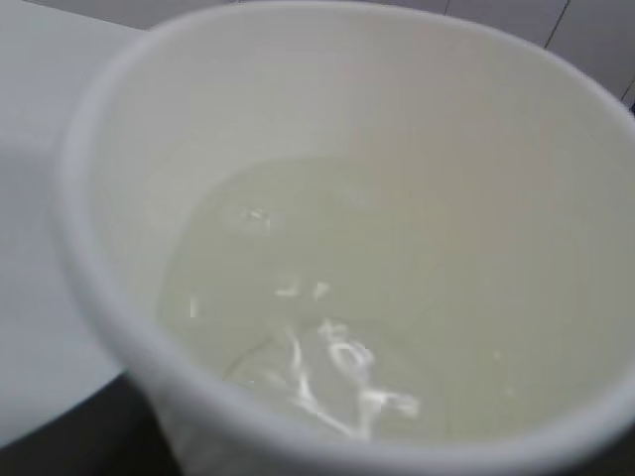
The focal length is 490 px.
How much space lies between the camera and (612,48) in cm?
117.3

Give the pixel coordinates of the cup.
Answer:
[110,198]

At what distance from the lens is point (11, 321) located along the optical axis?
0.222 meters

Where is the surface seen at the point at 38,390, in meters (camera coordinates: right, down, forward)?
(-0.114, 0.069, 0.202)

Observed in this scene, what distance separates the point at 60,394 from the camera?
7.94 inches

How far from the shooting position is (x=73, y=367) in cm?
21.2

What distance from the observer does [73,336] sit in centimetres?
22.3

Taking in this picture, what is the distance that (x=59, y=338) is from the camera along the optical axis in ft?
0.724

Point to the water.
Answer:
(377,298)

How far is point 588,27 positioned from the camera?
1.181 meters

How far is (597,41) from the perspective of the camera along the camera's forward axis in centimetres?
118.1
